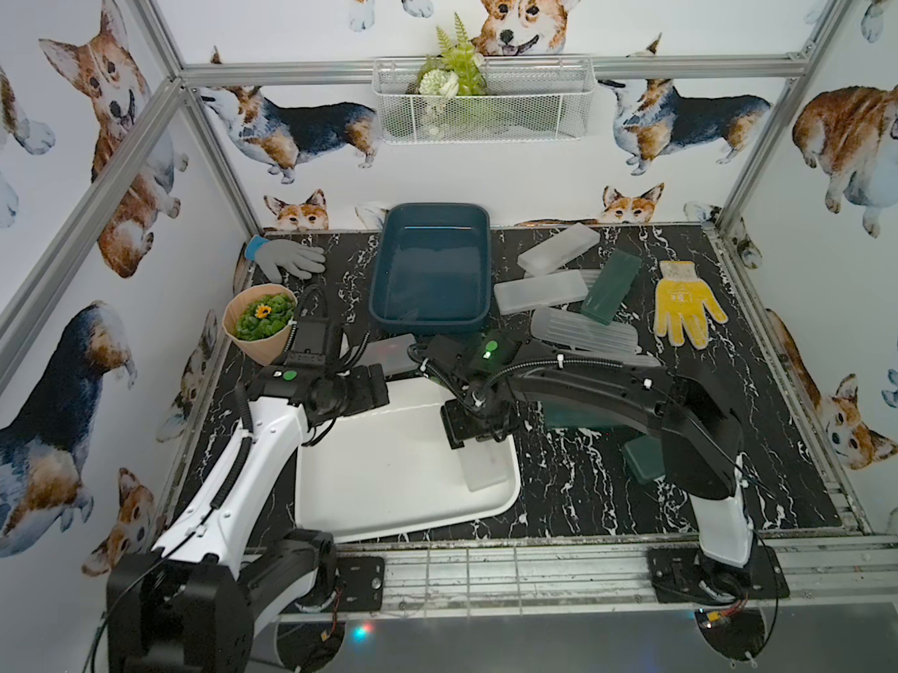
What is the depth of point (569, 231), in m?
1.21
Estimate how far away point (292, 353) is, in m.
0.64
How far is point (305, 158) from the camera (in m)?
1.12
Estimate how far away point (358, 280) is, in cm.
114.6
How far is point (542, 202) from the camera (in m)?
1.25
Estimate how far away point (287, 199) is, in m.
1.21
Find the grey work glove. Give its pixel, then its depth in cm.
(276, 256), 118.5 cm
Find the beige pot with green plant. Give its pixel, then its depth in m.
(252, 313), 0.932 m
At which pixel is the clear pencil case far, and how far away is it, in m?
(544, 255), 1.139 m
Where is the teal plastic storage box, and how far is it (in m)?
(431, 267), 1.159 m
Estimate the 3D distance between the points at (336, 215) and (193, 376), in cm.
49.3
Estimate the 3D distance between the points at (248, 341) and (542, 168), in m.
0.73
